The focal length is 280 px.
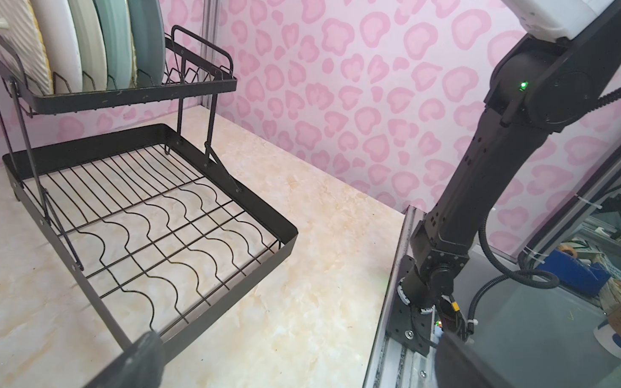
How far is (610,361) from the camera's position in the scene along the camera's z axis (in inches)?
23.04

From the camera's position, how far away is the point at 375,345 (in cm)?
45.9

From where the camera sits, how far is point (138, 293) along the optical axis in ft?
1.300

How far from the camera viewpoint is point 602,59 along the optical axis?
0.874ft

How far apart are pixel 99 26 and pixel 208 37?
622 millimetres

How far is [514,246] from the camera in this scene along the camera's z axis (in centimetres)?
75.3

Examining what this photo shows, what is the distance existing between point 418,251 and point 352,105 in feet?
1.442

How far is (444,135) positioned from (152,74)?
64.7cm

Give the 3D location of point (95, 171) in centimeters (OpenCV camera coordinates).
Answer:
(-42.6, -4.1, 53.6)

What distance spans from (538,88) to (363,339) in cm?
38.1

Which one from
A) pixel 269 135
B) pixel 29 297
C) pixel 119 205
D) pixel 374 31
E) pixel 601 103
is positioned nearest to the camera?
pixel 601 103

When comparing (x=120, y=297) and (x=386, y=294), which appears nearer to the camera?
(x=120, y=297)

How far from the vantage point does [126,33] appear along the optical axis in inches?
11.30

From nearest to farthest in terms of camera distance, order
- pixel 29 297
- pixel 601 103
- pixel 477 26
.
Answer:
pixel 601 103 < pixel 29 297 < pixel 477 26

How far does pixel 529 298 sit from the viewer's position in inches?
25.79

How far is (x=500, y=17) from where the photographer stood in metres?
0.589

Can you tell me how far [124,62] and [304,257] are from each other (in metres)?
0.403

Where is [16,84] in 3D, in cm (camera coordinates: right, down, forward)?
(-29.6, -10.3, 26.6)

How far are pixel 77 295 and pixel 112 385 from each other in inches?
16.25

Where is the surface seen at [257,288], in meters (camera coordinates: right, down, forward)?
(-0.088, 0.145, 0.466)

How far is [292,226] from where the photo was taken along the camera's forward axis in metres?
0.504

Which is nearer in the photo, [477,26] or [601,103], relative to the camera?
[601,103]

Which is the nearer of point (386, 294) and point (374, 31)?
point (386, 294)
